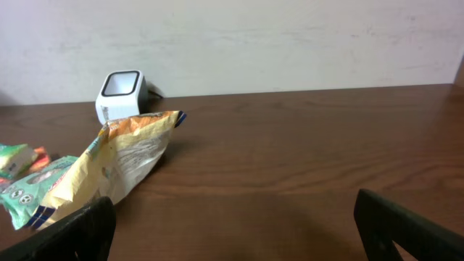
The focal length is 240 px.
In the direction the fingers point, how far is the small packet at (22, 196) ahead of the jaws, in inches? It's 6.1 in.
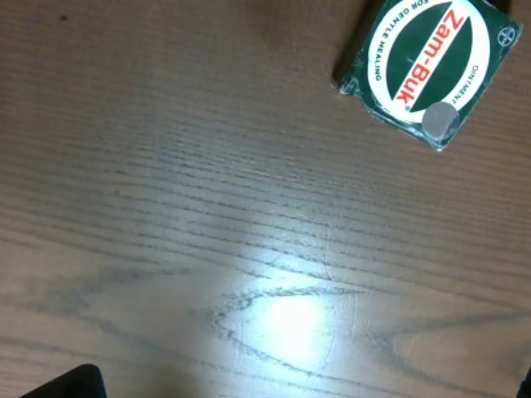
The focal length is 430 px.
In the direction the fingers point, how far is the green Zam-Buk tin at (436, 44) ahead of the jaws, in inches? It's 5.3 in.
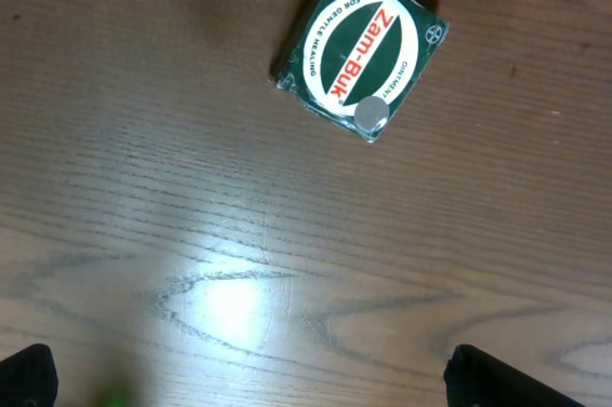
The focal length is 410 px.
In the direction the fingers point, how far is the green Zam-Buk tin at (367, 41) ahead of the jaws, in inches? It's 5.3 in.
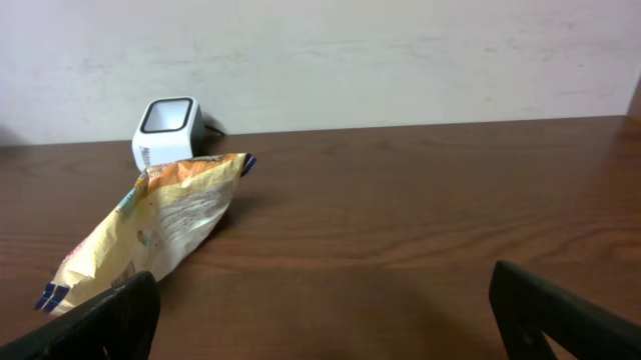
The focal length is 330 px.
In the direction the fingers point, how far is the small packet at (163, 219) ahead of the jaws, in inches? It's 7.4 in.
